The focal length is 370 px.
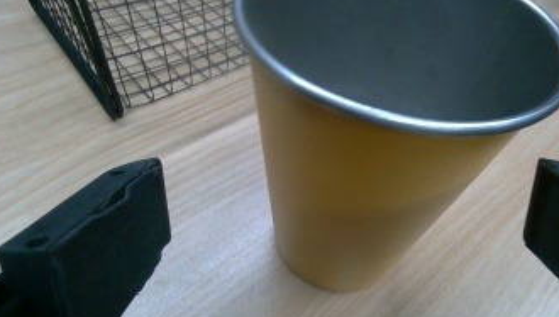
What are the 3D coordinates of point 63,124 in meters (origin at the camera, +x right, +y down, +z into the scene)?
(-0.120, -0.019, 0.214)

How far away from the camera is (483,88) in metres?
0.114

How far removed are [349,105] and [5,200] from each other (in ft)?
0.604

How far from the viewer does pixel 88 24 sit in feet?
0.562

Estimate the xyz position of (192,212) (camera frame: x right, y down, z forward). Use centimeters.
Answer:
(-4.2, 2.6, 18.3)

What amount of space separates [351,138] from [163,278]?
122 mm

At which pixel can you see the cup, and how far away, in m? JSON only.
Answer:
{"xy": [375, 156], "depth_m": 0.076}

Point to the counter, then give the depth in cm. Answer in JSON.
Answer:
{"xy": [27, 150], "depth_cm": 20.1}

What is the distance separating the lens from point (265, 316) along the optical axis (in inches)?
6.08

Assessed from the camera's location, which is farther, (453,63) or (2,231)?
(2,231)

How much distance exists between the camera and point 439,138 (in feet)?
0.222

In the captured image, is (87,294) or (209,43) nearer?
(87,294)

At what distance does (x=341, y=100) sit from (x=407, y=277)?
0.417ft

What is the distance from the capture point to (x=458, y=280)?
0.540 feet

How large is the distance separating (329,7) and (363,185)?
0.073 meters

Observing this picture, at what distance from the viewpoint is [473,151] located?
0.241ft

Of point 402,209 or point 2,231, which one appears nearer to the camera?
point 402,209

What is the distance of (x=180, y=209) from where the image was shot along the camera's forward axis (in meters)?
0.184

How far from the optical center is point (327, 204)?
0.099 meters
